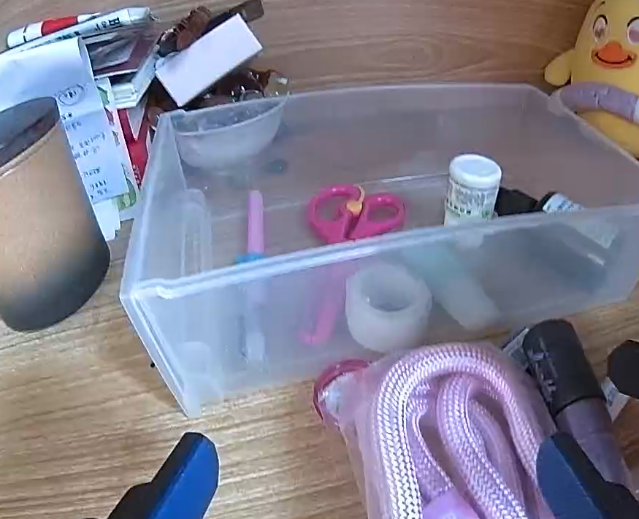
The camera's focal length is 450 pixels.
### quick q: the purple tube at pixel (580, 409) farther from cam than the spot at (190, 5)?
no

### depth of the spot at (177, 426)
18.4 centimetres

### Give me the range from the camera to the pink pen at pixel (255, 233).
26.7 centimetres

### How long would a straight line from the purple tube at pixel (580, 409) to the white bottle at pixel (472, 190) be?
12.9 centimetres

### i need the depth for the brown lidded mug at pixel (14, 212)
18.7 centimetres

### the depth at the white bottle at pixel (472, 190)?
22.8 centimetres

